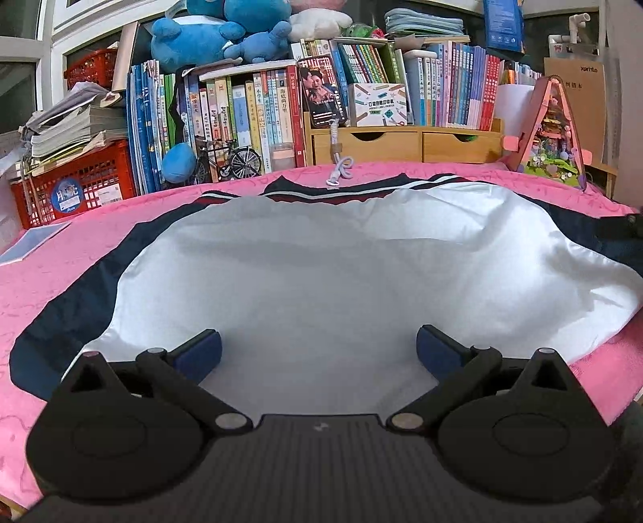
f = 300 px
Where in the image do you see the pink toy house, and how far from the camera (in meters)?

(553, 137), 0.444 m

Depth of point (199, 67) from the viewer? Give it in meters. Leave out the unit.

0.469

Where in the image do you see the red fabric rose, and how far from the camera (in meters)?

Not in frame.

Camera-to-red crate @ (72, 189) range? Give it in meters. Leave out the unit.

0.472

